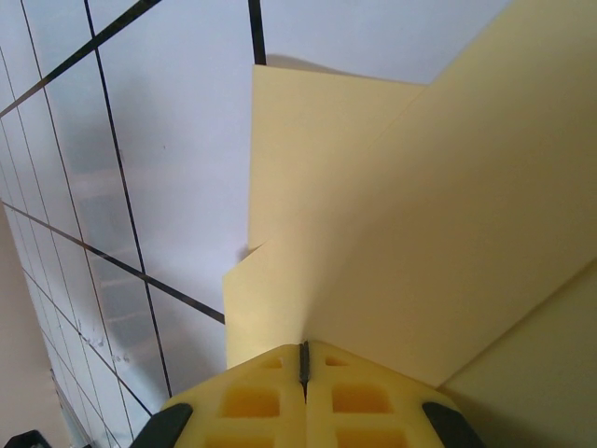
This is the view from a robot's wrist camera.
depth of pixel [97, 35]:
14.1 cm
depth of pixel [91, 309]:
27.3 cm
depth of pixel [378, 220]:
7.0 cm
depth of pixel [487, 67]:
5.0 cm
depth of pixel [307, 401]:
6.4 cm
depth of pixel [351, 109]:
6.8 cm
